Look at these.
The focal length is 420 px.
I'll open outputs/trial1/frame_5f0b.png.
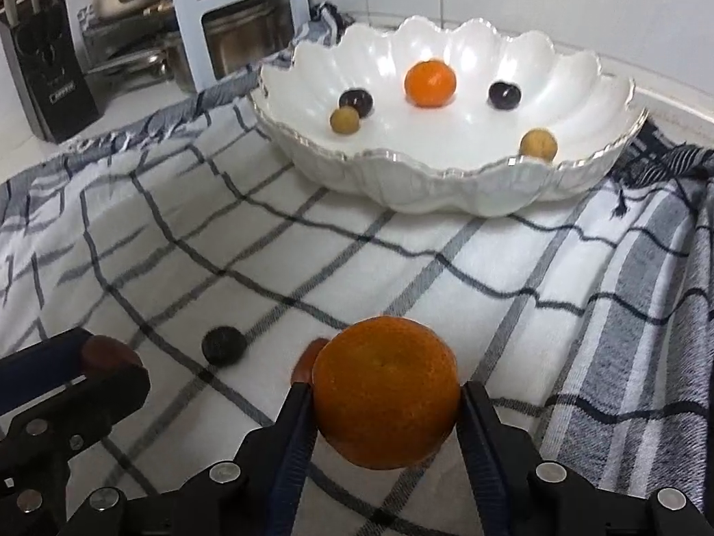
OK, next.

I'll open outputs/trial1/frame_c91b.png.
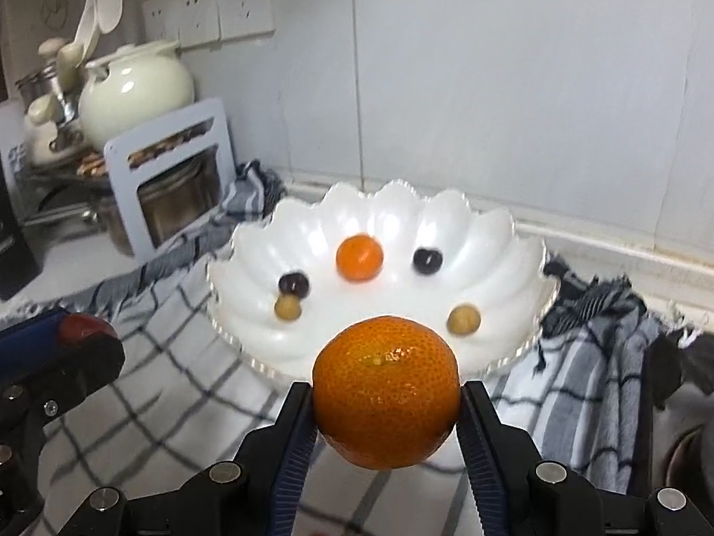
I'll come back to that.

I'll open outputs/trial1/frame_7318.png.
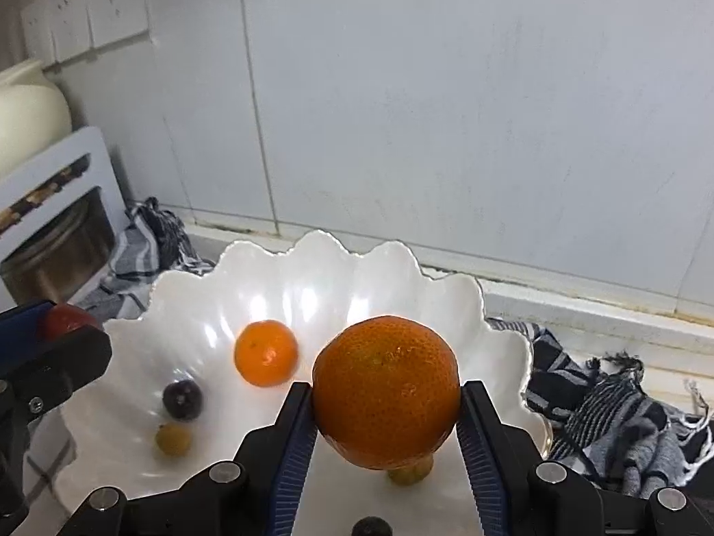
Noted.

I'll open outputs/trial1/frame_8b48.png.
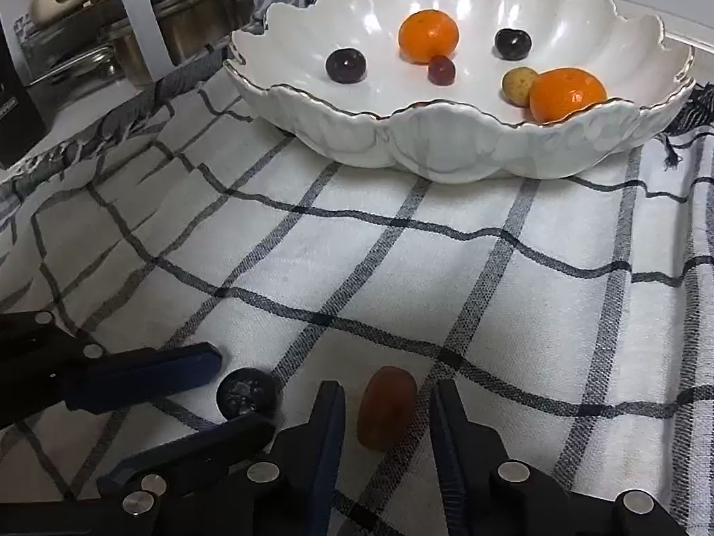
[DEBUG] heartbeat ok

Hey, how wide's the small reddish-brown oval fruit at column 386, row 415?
about 1.8 cm

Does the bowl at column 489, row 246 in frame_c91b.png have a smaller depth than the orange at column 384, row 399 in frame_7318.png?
no

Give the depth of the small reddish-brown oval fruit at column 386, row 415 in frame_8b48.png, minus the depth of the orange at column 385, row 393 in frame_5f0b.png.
2.5 cm

